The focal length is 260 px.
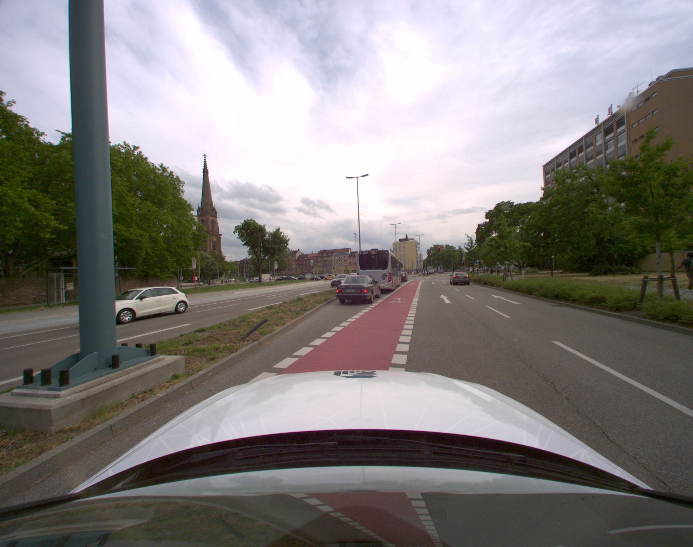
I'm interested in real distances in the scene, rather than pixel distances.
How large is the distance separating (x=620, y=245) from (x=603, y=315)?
23576 mm

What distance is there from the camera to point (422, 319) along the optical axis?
8346 mm

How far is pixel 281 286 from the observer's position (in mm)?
35898

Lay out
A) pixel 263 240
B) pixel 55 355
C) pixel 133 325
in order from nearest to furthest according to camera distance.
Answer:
pixel 55 355, pixel 133 325, pixel 263 240

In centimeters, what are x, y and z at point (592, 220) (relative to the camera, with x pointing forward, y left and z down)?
(2327, -2168, -455)

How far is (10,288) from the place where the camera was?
20.5m

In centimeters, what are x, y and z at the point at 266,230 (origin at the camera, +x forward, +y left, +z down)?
(4359, 1426, -693)

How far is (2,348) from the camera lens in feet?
23.1

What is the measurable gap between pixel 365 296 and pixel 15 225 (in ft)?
77.7

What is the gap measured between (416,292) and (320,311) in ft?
34.9

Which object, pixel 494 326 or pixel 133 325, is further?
pixel 133 325

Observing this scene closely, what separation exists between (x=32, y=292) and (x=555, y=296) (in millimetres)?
38212

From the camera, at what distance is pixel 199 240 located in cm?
4810

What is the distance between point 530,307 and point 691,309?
4.54 meters

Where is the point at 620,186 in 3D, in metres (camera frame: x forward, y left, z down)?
(7.92, -8.21, -2.57)

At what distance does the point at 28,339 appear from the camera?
8406mm

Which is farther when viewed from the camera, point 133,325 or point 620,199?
point 133,325

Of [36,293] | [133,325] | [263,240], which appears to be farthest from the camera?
[263,240]

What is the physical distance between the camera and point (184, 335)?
628cm

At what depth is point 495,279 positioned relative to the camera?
24.0m

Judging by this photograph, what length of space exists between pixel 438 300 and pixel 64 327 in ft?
56.0

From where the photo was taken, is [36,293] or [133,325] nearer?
[133,325]

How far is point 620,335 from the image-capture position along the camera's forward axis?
5.81 meters
